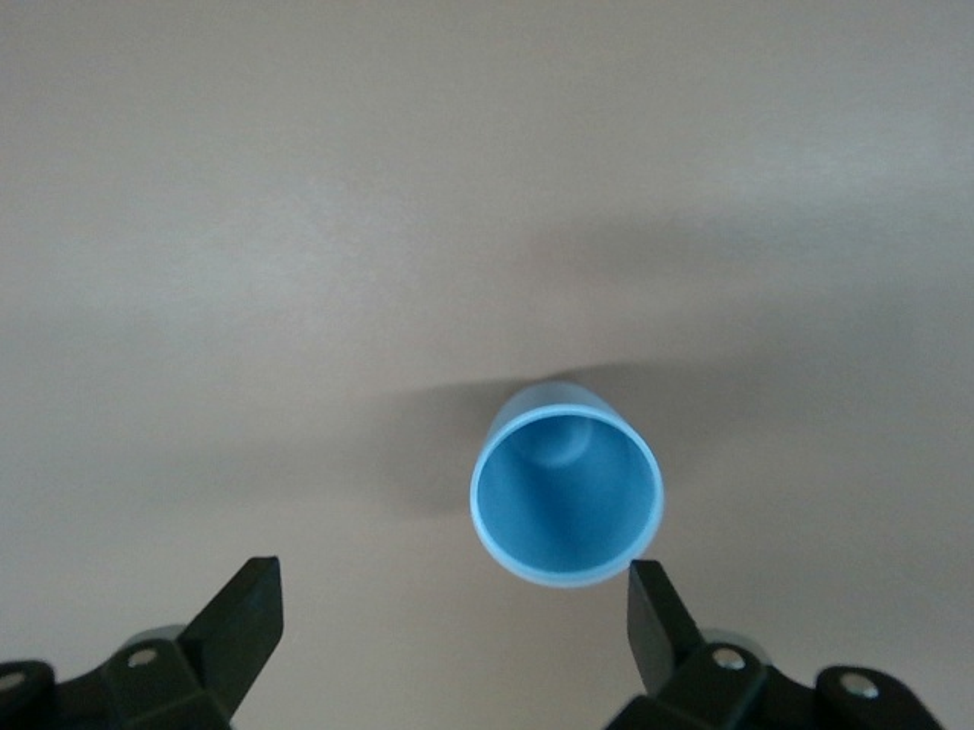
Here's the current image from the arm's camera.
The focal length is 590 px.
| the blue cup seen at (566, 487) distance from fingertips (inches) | 6.2 |
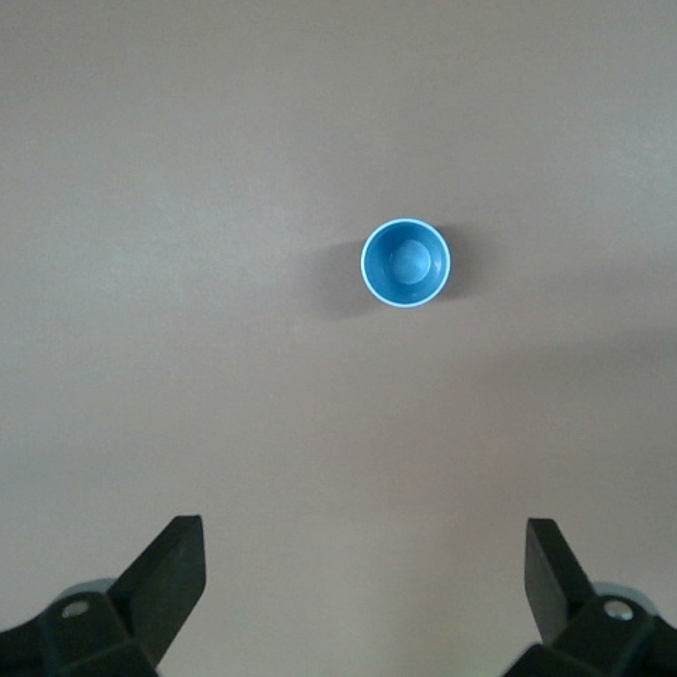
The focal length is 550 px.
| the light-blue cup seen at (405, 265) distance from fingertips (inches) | 17.2 |
